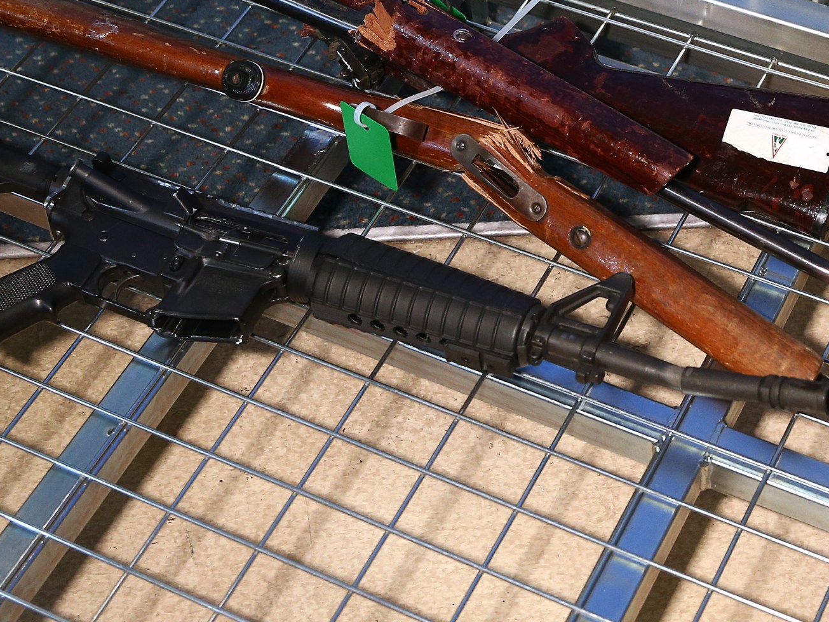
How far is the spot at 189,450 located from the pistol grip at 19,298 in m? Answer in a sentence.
They're about 0.21 m apart.

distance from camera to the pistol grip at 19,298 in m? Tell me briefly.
1.78 m.

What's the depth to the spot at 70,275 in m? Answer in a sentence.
Its depth is about 1.79 m.

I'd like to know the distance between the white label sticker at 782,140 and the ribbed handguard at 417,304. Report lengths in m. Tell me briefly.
0.31 m

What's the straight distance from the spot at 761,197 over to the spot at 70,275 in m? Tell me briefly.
0.51 m

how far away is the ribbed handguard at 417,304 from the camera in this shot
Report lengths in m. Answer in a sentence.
The ribbed handguard at 417,304 sits about 1.72 m away.

